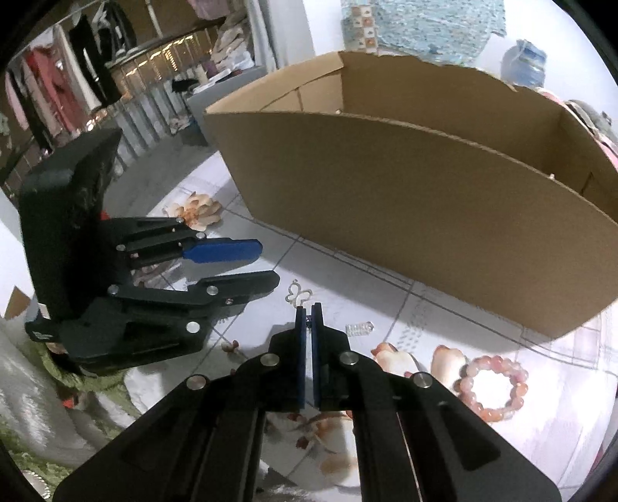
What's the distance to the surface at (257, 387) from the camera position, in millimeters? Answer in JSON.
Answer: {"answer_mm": 65}
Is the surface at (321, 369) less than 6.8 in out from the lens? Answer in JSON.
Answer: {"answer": true}
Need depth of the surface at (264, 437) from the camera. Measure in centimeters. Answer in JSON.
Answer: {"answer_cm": 11.6}
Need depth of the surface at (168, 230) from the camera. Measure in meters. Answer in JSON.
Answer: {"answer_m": 0.163}
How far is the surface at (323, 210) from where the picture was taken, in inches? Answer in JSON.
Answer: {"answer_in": 5.9}
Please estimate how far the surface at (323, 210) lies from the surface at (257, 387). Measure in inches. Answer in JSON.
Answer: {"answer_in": 4.4}
